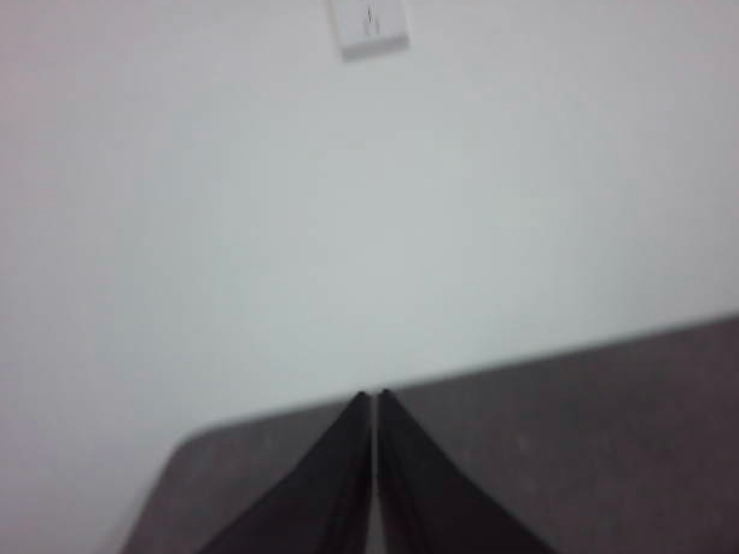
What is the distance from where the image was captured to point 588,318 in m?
0.766

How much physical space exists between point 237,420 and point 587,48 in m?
0.668

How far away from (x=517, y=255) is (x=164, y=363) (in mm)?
494

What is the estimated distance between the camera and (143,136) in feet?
2.187

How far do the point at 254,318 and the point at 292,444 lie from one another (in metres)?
0.171

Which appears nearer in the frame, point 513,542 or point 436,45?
point 513,542

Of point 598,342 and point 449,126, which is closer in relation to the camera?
point 449,126

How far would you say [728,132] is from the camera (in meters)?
0.716

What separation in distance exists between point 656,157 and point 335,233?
431 mm

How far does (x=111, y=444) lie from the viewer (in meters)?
0.761

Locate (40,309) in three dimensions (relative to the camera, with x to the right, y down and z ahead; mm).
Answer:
(-420, 42, 708)

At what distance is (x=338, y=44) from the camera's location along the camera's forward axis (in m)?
0.657

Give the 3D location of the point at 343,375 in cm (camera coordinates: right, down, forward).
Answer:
(-3.6, 13.8, 76.1)

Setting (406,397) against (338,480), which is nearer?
(338,480)

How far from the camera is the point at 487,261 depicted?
73.5 cm

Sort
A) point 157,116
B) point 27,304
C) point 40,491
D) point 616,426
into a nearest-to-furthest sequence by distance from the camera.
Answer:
point 616,426, point 157,116, point 27,304, point 40,491

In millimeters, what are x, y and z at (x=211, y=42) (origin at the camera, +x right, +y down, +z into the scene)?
(-185, -275, 648)

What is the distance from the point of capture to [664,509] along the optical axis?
0.471 m

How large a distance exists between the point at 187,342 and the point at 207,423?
121 millimetres

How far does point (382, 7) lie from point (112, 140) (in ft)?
1.175

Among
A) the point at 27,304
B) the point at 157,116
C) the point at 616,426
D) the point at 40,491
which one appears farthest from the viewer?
the point at 40,491

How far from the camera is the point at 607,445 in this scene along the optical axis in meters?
0.570

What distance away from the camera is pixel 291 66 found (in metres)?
0.660
